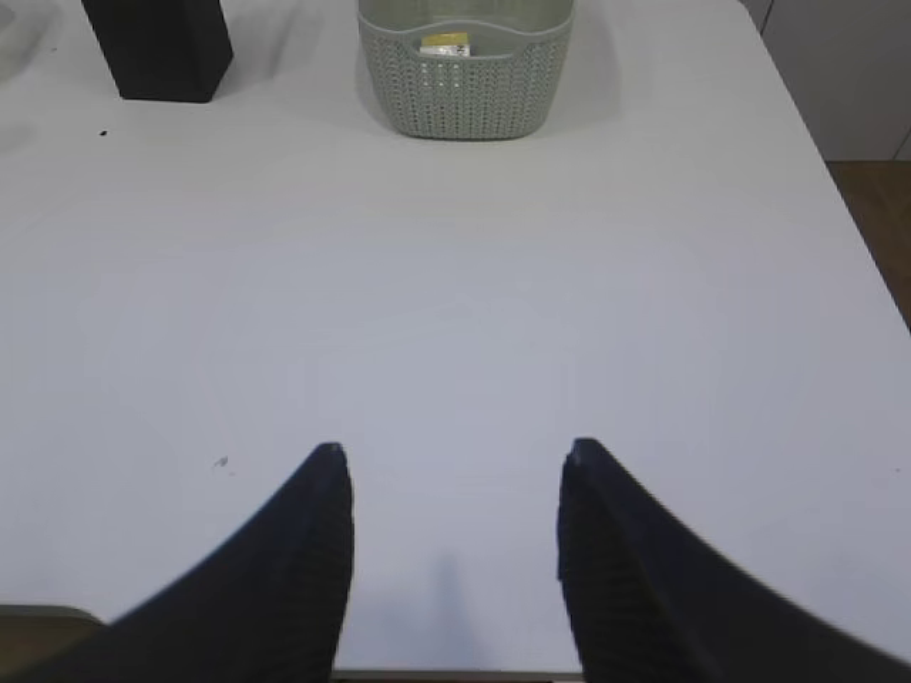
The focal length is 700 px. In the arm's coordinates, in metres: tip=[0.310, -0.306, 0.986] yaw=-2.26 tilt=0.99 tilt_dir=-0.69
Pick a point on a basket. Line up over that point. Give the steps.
Basket: pixel (494, 93)
Going straight down, the gripper lands at: (443, 645)
Offset right in the image ~ 0.039 m
Offset up in the image ~ 0.348 m
Image right, in the arm's axes = (cos(yaw), sin(yaw)) = (cos(-2.26), sin(-2.26)) = (-0.636, -0.772)
Image up, in the arm's axes = (-sin(yaw), cos(yaw)) = (0.772, -0.636)
Move = offset right * image right + offset up * image up = 0.039 * (-0.636, -0.772) + 0.348 * (0.772, -0.636) = (0.244, -0.251) m
Goal = tip + move = (0.310, -0.306) + (0.244, -0.251) = (0.554, -0.557) m
Distance to move = sqrt(0.244**2 + (-0.251)**2) = 0.350 m
Lined up before moving (within 0.02 m)? 0.350 >= 0.02, so no
